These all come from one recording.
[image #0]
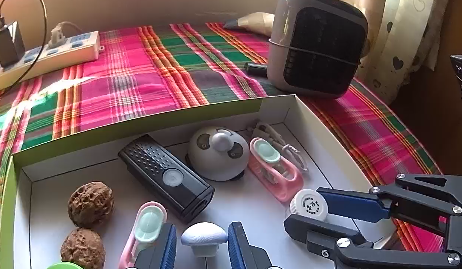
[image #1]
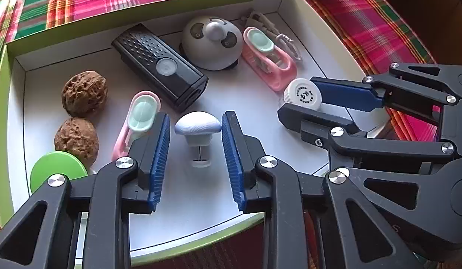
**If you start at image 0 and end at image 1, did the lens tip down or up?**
down

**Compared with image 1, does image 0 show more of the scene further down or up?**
up

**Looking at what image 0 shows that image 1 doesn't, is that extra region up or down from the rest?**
up

